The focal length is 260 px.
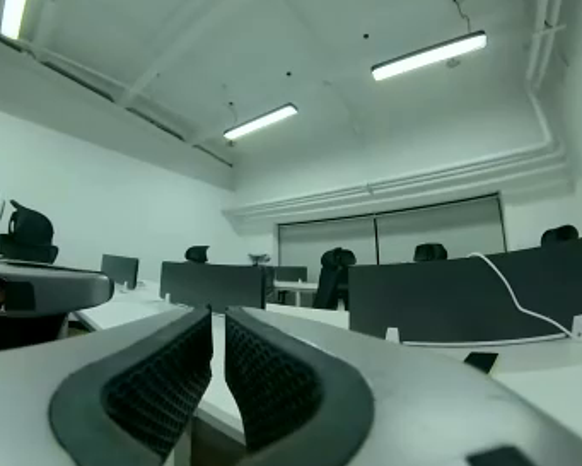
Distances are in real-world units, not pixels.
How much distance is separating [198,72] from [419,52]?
2.62 meters

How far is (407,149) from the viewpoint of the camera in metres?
3.59

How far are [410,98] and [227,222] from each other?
3.77 meters

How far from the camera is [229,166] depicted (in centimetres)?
514.8

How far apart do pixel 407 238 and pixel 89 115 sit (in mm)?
4930

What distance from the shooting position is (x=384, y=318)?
0.84m

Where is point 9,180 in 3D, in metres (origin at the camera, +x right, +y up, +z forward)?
(-3.161, 0.451, 1.782)

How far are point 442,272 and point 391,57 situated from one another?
10.376 ft

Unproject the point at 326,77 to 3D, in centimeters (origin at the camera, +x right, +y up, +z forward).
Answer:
(53.5, 188.1, 290.3)

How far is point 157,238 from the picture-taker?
3.56m

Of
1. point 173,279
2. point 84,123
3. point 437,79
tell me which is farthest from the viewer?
point 437,79

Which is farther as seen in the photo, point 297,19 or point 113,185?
point 113,185

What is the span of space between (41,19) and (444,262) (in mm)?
3903

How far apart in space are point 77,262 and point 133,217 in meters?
1.02

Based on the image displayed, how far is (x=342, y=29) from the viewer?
93.40 inches

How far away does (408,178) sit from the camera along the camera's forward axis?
3189 millimetres

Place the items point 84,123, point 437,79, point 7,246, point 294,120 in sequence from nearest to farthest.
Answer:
point 7,246, point 84,123, point 437,79, point 294,120

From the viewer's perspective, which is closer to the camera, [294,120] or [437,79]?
[437,79]

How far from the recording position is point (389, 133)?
12.144 feet

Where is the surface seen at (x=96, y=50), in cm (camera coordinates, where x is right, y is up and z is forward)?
(-239.0, 230.6, 211.3)

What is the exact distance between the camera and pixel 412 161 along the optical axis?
11.669 ft

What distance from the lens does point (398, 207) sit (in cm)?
381.2

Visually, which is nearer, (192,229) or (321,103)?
(321,103)
